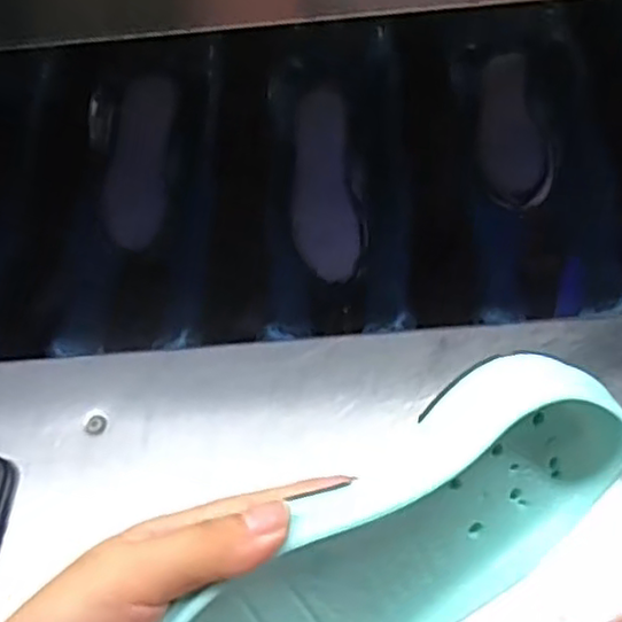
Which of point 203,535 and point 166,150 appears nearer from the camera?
point 203,535

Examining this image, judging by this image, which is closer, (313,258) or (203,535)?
(203,535)

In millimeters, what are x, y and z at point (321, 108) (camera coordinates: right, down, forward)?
(10, -189, 729)

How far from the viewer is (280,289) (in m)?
0.714

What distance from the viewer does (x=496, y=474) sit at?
0.284 meters

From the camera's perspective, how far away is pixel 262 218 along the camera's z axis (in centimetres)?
73.6

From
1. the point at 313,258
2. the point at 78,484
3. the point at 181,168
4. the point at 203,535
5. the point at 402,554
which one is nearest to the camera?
the point at 203,535

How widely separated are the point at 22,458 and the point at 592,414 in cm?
47.4

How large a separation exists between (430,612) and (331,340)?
354mm

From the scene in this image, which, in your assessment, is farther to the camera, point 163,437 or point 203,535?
point 163,437

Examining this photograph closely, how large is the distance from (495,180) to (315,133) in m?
0.175

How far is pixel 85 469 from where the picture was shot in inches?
23.76

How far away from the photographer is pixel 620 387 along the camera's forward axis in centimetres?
59.5

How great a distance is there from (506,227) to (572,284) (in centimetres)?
9.7

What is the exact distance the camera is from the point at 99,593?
221 mm

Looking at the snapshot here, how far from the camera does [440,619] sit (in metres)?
0.288

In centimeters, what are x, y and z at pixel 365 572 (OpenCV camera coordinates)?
(1.9, 9.2, 27.1)

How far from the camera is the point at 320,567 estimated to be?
0.262 m

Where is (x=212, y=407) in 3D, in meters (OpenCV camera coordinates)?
(-0.077, 0.076, 0.613)

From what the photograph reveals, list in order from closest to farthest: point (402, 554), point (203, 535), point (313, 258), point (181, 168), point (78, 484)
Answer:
point (203, 535) < point (402, 554) < point (78, 484) < point (313, 258) < point (181, 168)

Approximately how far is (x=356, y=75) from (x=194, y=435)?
0.436 meters

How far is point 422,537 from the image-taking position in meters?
0.276

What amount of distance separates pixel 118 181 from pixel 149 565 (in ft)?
1.937
